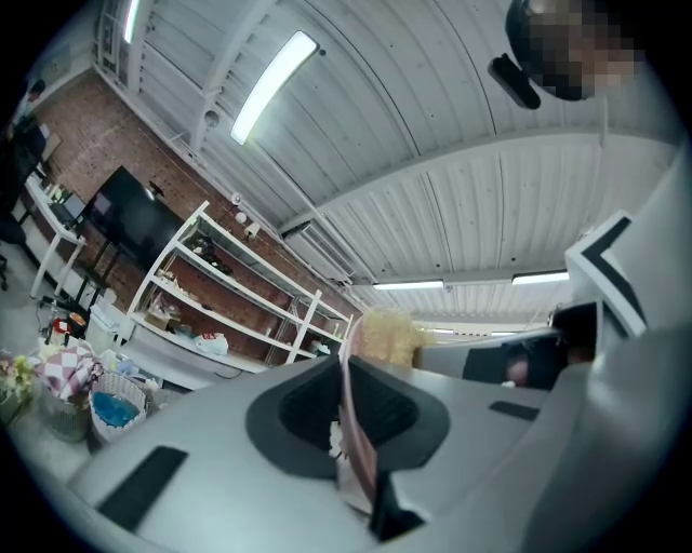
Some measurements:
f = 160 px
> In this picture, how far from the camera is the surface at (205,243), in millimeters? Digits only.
1509
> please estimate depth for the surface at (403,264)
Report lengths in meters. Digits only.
2.708
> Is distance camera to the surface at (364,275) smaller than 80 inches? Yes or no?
No
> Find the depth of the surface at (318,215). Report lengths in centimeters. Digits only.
206.3
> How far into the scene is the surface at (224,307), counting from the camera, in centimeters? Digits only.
204.3
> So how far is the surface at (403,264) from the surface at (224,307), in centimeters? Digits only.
292.9
